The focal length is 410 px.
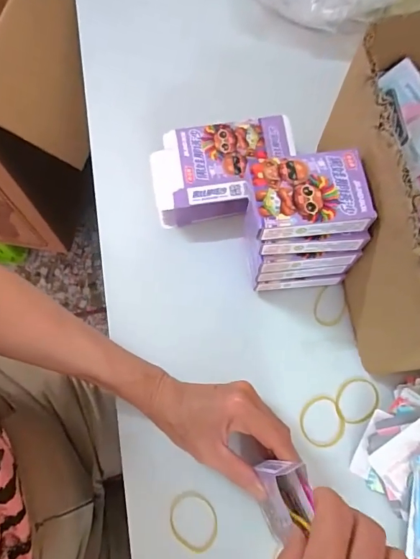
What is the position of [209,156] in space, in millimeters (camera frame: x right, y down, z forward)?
(-1, -126, 428)

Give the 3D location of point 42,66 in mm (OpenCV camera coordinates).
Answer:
(-271, -342, 671)

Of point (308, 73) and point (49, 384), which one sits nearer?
point (49, 384)

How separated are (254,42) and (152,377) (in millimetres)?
451

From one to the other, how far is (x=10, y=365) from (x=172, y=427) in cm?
22.7

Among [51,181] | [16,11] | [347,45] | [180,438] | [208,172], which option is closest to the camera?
[180,438]

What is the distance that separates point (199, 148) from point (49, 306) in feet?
0.727

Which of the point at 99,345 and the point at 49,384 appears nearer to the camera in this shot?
the point at 99,345

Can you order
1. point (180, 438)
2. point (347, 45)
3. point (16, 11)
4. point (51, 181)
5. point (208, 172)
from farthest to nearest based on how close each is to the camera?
point (51, 181) > point (16, 11) > point (347, 45) > point (208, 172) > point (180, 438)

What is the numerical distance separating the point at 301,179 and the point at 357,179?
0.044 metres

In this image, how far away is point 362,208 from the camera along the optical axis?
0.328 meters

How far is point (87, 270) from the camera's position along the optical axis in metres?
1.133

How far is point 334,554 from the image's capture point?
19.4cm

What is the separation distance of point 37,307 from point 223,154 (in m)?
0.241

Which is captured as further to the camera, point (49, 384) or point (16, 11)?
point (16, 11)

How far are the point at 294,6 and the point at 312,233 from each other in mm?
358

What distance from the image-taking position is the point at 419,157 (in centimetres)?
38.7

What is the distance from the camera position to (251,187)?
0.332 meters

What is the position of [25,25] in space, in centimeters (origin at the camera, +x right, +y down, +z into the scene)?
(-28.1, -38.3, 63.4)

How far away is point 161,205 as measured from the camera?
16.66 inches

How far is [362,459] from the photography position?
36.1 centimetres

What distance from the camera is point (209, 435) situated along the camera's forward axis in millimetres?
321

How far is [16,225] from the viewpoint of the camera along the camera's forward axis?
845mm
